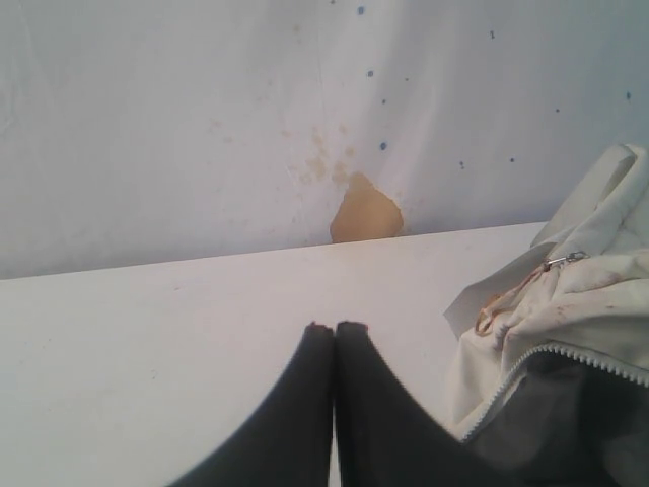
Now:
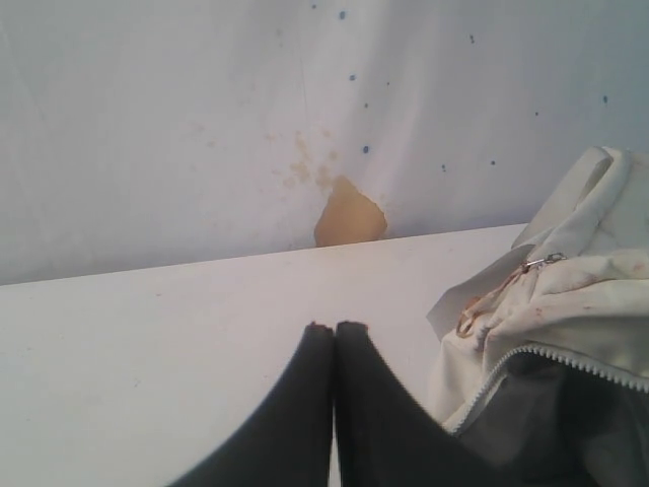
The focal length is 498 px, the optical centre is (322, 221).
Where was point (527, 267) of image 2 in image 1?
[549, 265]
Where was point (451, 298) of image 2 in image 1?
[469, 296]
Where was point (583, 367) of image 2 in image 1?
[605, 368]
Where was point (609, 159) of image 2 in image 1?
[633, 157]
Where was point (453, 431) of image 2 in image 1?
[471, 430]
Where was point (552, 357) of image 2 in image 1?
[573, 357]
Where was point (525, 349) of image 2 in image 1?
[545, 348]
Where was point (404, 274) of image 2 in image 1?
[420, 271]
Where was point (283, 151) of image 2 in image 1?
[300, 147]
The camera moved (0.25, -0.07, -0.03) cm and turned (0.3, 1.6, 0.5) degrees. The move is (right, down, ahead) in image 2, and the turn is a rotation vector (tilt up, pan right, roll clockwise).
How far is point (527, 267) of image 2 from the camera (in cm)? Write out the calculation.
Same point in image 1: (549, 265)
Lens distortion: small
Corrected for the turn = (549, 265) rotated by (-0.3, -1.6, -0.5) degrees = (533, 265)
Disparity in x = 533 - 527 = 6 px, too small to triangulate
Estimated depth ~ 30.5 cm
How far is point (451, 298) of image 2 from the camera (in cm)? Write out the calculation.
Same point in image 1: (469, 296)
Lens distortion: small
Corrected for the turn = (469, 296) rotated by (-0.3, -1.6, -0.5) degrees = (455, 297)
Disparity in x = 455 - 451 = 4 px, too small to triangulate
Estimated depth ~ 41.0 cm
